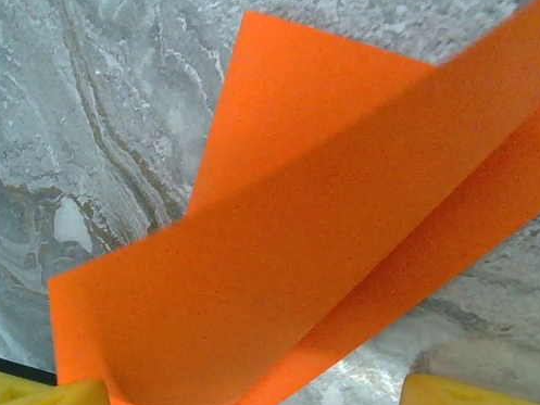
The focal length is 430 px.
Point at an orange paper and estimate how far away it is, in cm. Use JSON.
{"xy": [304, 192], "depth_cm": 9.3}
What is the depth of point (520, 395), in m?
0.082
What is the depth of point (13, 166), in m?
0.163
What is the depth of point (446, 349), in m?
0.088
